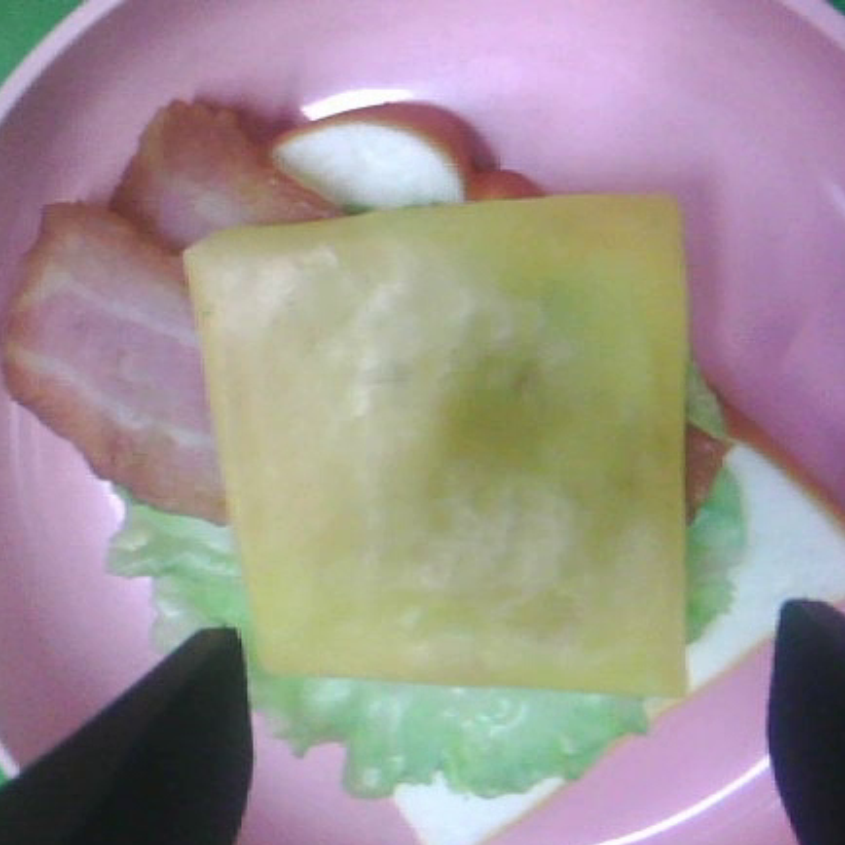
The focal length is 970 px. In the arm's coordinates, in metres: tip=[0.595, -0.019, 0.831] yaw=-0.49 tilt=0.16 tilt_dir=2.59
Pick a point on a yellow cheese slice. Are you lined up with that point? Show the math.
Yellow cheese slice: at (442, 440)
Going straight down, the gripper lands at: (526, 532)
Gap right in the image ≈ -0.015 m
Gap up in the image ≈ 0.015 m
Image right, in the arm's axes = (cos(yaw), sin(yaw)) = (cos(-0.49), sin(-0.49)) = (0.882, -0.471)
Image up, in the arm's axes = (-sin(yaw), cos(yaw)) = (0.471, 0.882)
Move = gap right * image right + gap up * image up = -0.015 * (0.882, -0.471) + 0.015 * (0.471, 0.882) = (-0.006, 0.020) m
New position = tip + move = (0.595, -0.019) + (-0.006, 0.020) = (0.589, 0.001) m
Distance to move = sqrt((-0.006)^2 + 0.020^2) = 0.021 m
Lined up (within 0.02 m)? 0.021 >= 0.02, so no
